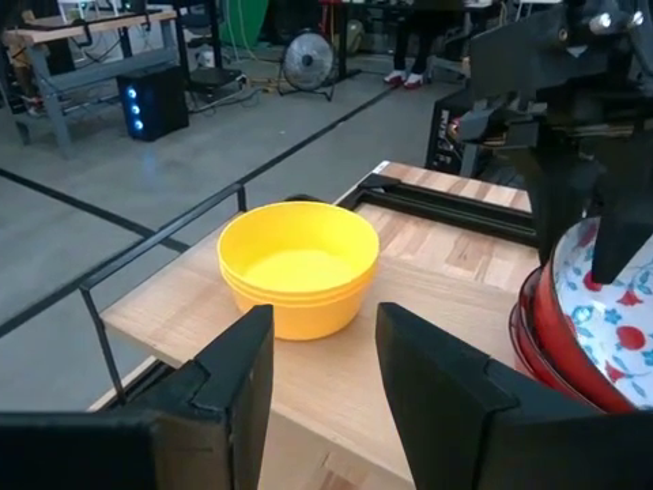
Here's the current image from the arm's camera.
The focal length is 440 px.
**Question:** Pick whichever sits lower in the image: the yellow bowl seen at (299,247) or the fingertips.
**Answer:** the fingertips

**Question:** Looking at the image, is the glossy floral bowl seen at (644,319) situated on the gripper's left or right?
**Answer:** right

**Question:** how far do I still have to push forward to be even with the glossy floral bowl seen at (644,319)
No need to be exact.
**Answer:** 13 centimetres

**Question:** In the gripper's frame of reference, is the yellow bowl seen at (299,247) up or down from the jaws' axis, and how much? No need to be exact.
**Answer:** down 7 centimetres

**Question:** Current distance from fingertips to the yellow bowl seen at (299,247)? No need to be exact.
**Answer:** 27 centimetres

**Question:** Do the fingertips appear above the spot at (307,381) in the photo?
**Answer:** yes

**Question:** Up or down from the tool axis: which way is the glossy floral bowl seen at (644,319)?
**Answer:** down

